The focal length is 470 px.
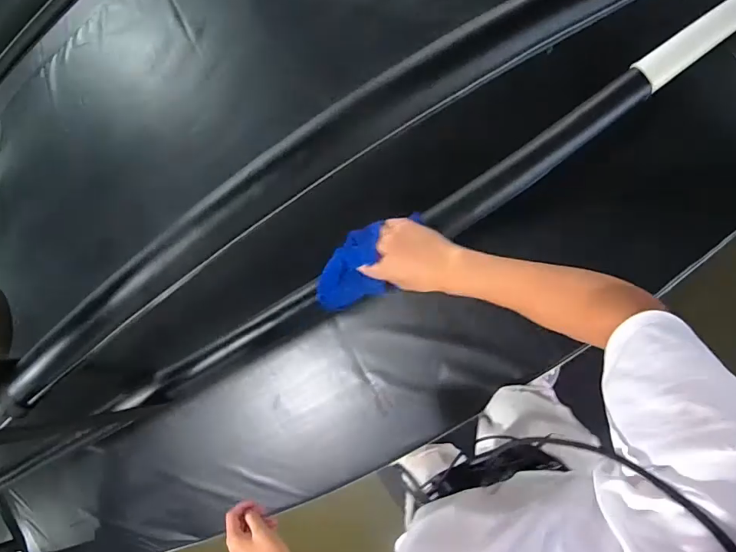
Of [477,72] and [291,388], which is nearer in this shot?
[477,72]

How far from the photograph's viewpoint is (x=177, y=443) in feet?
3.820

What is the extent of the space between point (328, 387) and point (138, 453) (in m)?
0.618

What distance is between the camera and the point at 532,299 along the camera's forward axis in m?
0.513

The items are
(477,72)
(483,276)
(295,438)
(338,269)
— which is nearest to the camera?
(477,72)

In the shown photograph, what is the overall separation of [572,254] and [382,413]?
110.1cm

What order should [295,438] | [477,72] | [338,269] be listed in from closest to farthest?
1. [477,72]
2. [338,269]
3. [295,438]

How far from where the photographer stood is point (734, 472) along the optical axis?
19.2cm

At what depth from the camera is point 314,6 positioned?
1138 millimetres

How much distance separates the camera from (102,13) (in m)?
1.342

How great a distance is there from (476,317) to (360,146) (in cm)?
72.8

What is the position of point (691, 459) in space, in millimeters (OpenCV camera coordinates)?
(194, 115, 221)

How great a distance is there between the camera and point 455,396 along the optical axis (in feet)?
3.486

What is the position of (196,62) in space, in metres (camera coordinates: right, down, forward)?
(-0.518, -0.630, 1.239)

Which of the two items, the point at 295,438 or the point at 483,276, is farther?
the point at 295,438

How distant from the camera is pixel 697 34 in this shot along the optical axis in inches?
22.02

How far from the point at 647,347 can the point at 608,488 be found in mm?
141

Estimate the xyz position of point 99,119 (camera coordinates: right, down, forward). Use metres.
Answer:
(-0.873, -0.494, 1.288)

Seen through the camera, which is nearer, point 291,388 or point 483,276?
point 483,276

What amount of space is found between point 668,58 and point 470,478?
690 millimetres

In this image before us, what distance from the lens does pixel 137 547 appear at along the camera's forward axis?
1.269 meters

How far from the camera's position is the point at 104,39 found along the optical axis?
1.318 meters

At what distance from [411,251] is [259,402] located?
2.494 ft
